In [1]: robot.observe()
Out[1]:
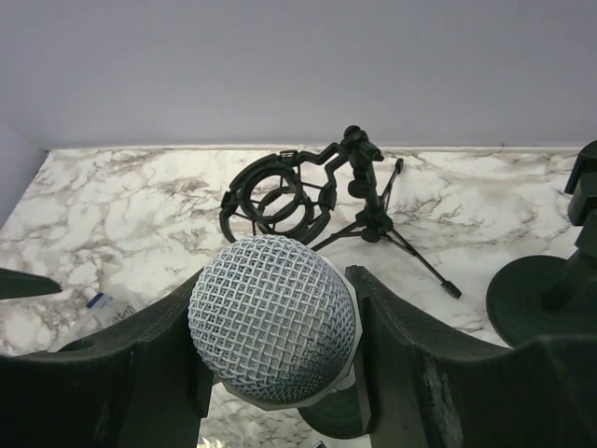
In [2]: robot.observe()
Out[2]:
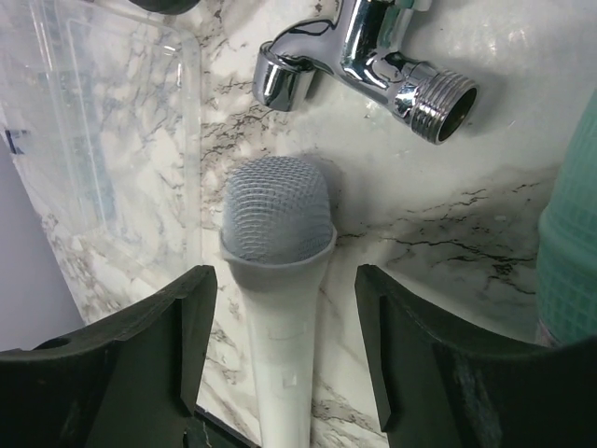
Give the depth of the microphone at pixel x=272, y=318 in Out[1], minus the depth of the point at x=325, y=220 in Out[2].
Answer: -2.0 inches
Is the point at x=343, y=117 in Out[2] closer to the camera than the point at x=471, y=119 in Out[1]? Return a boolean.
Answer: True
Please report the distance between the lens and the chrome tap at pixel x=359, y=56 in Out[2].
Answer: 4.3 inches
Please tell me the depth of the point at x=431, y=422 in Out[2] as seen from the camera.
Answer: 2.7 inches
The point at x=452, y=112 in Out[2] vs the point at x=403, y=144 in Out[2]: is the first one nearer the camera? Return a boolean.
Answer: True
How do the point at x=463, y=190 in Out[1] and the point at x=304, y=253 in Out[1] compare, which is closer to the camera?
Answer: The point at x=304, y=253 in Out[1]
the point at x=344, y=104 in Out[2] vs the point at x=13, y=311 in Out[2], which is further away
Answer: The point at x=13, y=311 in Out[2]
